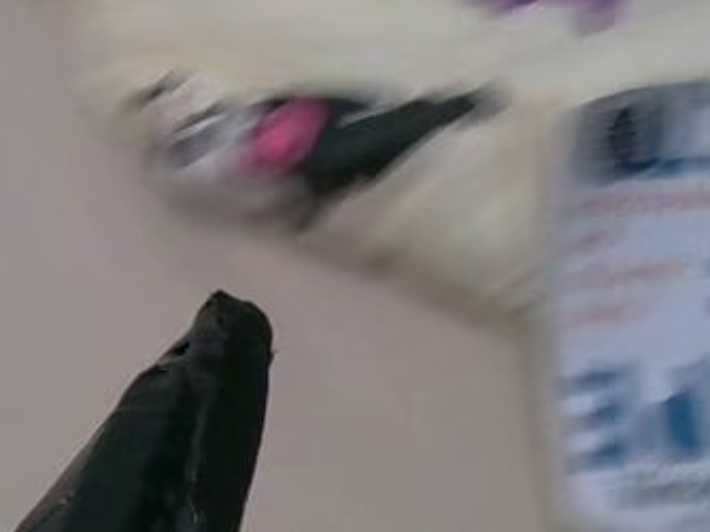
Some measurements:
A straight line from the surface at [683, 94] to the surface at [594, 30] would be fifteen centimetres long.
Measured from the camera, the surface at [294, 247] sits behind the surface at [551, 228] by twelve centimetres.
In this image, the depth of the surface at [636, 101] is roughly thirty-six centimetres.
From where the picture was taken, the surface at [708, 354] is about thirty-six centimetres away.
